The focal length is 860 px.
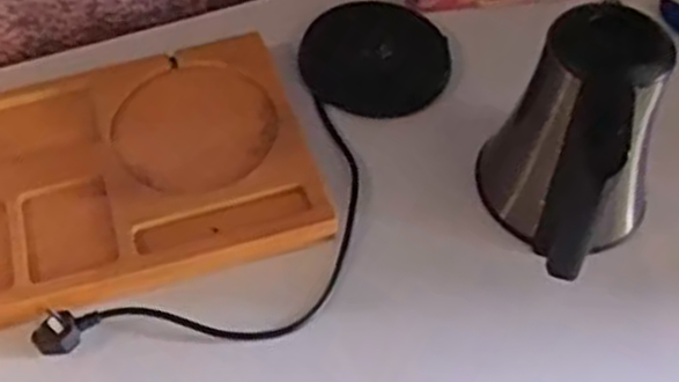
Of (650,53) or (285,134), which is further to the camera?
(285,134)

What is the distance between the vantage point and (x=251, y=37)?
2.521 ft

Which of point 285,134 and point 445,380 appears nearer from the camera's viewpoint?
point 445,380

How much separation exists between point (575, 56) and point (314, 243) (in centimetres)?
23.4

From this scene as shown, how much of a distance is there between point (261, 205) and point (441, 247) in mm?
142

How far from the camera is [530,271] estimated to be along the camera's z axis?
2.181 ft

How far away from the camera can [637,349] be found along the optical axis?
0.628 meters

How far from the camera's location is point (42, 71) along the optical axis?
0.746 metres

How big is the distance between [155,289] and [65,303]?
6.8cm

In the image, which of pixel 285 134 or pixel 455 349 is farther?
pixel 285 134

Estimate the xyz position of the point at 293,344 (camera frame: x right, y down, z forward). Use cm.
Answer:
(-3.5, 10.8, 63.4)

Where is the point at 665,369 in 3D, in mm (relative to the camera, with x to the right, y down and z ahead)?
(212, 116, 623)

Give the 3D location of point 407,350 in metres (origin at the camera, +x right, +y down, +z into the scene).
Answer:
(0.045, 0.109, 0.629)

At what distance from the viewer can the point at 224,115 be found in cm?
72.4

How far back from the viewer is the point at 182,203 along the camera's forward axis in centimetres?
68.2

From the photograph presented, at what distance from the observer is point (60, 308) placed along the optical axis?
63.3 cm

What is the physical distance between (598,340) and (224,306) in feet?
0.851

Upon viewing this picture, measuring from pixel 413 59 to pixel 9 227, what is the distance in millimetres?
368

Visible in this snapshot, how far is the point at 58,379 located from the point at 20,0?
1.120 ft

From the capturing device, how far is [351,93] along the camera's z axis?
0.752 m

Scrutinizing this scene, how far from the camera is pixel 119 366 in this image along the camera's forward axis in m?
0.618
